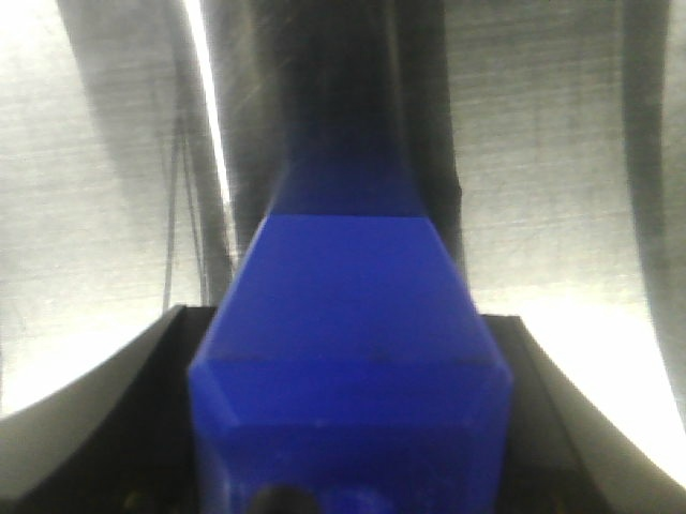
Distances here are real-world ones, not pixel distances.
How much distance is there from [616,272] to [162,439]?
0.128m

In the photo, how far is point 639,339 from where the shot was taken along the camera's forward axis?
0.157 meters

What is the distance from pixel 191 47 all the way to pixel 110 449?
4.10 inches

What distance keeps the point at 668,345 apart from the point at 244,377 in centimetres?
14.4

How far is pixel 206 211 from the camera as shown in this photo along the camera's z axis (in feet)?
0.508

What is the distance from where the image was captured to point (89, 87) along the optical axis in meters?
0.144

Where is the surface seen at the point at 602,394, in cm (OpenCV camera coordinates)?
(8.5, 5.1, 16.8)

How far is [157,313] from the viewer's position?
6.50 inches

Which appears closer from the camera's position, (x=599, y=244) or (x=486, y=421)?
(x=486, y=421)

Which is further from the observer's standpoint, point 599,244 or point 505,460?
point 599,244

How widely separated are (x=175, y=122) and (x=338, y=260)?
7.1 centimetres

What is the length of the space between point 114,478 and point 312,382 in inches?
1.13

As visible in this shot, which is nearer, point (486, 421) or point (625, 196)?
point (486, 421)

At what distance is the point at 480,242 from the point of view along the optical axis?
0.513 feet

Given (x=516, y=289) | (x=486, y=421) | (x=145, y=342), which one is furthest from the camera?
(x=516, y=289)

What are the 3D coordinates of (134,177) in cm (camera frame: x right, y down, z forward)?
(-5.6, -1.6, 15.3)

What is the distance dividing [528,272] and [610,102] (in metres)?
0.050

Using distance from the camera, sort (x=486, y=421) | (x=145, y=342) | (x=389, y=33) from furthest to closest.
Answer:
1. (x=389, y=33)
2. (x=145, y=342)
3. (x=486, y=421)

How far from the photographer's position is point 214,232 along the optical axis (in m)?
0.156

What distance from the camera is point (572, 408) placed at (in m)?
0.081

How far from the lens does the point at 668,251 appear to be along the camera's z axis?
0.150 m

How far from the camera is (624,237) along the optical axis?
0.485ft

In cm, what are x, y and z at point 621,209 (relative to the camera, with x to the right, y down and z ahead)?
(8.0, -0.6, 14.7)
